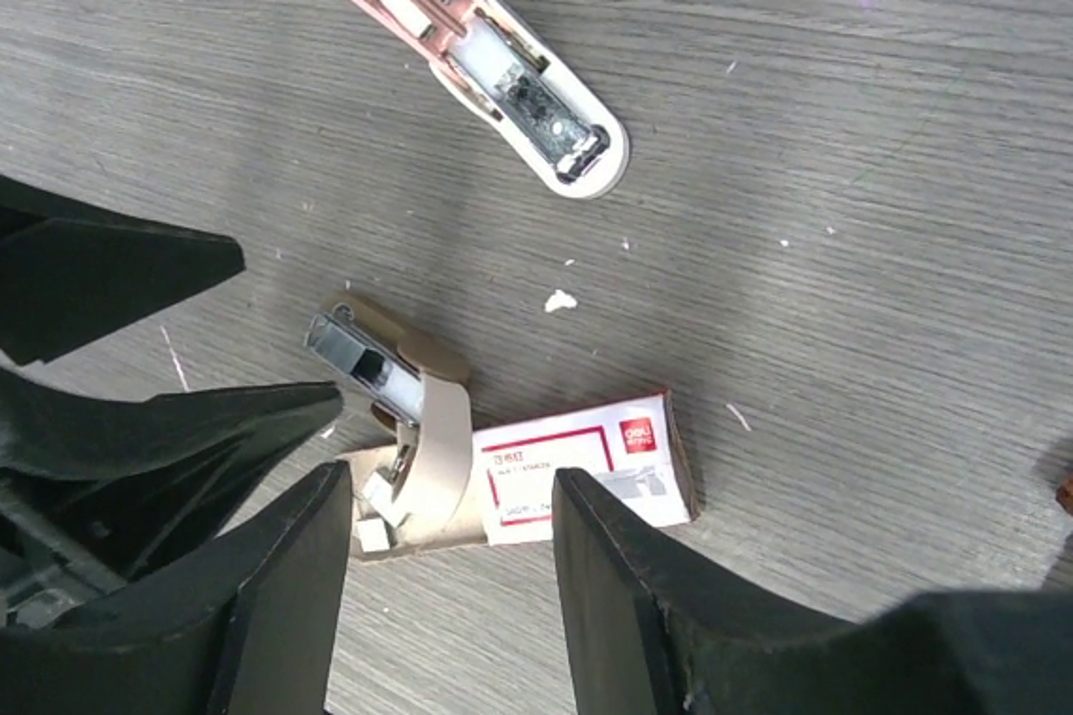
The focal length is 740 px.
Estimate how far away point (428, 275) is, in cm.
25.8
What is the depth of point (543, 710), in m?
0.26
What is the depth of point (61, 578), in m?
0.16
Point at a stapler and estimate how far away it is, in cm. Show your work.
Location: (494, 64)
Opposite edges: (439, 78), (505, 5)
Apparent span = √((505 - 439)² + (78 - 5)²) = 98 px
Physical span ≈ 2.7 cm
Depth = focal length · physical span / apparent span = 740 · 2.7 / 98 = 20.4 cm
